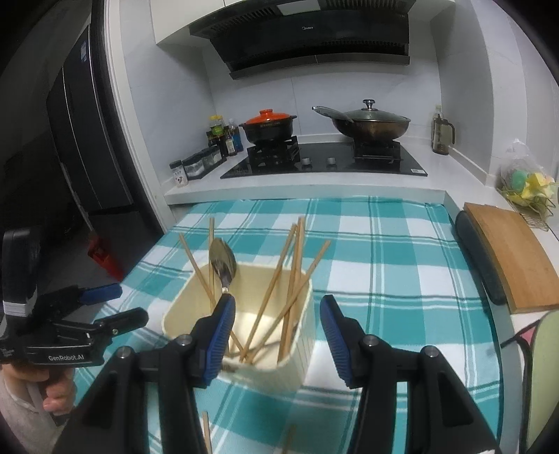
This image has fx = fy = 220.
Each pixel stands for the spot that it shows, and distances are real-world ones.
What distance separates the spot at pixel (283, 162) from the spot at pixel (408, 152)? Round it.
about 53 centimeters

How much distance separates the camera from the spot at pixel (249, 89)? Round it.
about 94 centimeters

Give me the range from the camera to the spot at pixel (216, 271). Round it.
about 27 centimeters

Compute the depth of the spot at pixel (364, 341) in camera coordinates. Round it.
about 8 centimeters

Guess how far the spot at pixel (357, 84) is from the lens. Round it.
about 78 centimeters

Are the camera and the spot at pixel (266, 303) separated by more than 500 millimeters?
no

